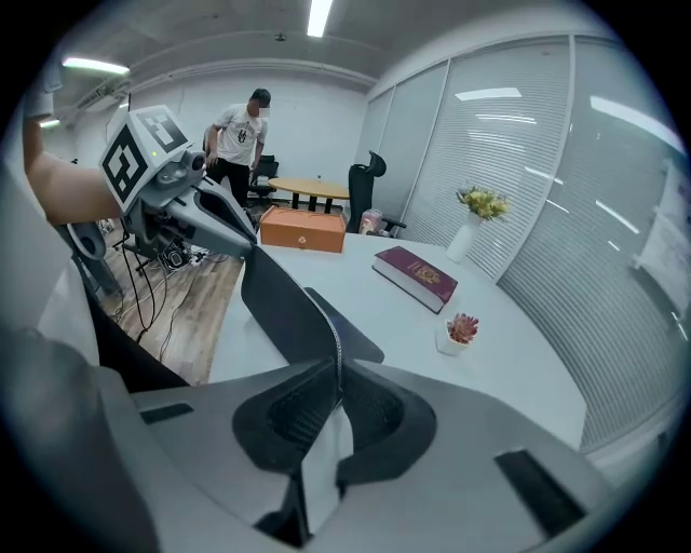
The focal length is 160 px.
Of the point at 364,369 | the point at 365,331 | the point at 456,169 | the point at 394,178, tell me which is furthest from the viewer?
the point at 394,178

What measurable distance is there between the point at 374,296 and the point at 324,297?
4.56 inches

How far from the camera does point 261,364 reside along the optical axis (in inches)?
7.84

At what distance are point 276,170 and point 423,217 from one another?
2.797 metres

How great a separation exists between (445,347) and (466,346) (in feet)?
0.130

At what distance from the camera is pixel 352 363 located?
0.323 feet

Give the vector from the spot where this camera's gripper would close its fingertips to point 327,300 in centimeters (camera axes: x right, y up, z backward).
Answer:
(-2.3, 0.6, -22.2)

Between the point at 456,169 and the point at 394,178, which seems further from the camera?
the point at 394,178

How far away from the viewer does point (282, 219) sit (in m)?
0.447

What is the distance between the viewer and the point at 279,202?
3.019 m

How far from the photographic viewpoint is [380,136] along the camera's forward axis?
1881mm

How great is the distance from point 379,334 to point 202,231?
0.302 metres

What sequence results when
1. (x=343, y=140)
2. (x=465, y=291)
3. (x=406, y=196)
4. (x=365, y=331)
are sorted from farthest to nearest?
(x=343, y=140)
(x=406, y=196)
(x=465, y=291)
(x=365, y=331)

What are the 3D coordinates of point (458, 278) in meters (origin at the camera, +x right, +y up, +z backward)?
(0.445, -0.001, -0.548)

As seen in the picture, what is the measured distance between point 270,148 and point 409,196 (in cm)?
273.6

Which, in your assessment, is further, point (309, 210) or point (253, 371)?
point (309, 210)

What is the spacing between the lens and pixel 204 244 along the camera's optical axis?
0.459 ft

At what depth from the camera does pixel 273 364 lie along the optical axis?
0.204 meters

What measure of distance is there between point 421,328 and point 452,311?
0.145 m

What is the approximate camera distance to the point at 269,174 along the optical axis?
2.517 meters

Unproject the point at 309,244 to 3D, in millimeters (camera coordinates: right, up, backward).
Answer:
(-97, 97, -466)

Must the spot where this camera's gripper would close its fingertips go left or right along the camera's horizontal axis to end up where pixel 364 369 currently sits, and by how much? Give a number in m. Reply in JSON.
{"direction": "right", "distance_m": 0.020}

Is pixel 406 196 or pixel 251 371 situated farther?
pixel 406 196

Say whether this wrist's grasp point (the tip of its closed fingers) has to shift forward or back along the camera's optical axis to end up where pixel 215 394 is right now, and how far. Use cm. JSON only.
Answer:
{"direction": "back", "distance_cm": 6.1}

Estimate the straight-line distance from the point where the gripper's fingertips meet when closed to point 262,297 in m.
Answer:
0.110

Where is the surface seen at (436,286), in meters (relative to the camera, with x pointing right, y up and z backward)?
(0.236, -0.022, -0.373)

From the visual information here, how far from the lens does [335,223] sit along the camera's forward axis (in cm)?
50.0
